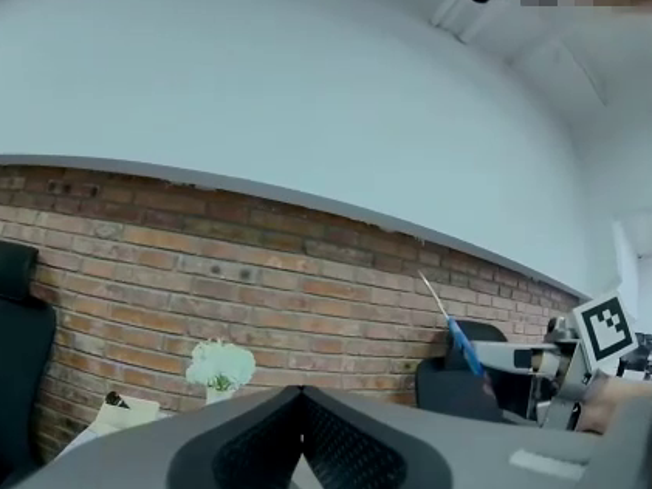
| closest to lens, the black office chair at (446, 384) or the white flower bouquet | the white flower bouquet |
